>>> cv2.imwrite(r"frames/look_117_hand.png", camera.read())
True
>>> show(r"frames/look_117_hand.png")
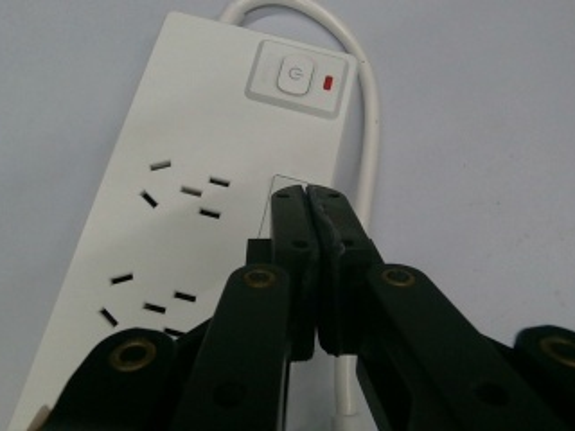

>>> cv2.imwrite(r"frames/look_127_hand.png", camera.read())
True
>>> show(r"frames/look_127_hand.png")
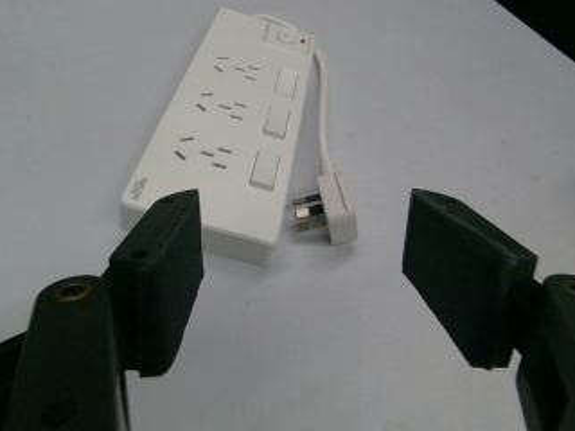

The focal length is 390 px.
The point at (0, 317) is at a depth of 18 cm.
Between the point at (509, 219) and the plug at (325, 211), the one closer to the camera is the plug at (325, 211).
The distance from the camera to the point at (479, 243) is 8 cm.
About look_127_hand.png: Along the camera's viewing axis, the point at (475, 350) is 8 cm out.
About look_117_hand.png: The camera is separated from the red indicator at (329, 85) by 16 cm.
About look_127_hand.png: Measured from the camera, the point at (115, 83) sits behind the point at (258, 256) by 6 cm.
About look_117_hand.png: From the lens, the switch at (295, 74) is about 16 cm away.
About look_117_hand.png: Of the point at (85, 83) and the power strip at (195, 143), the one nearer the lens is the power strip at (195, 143).
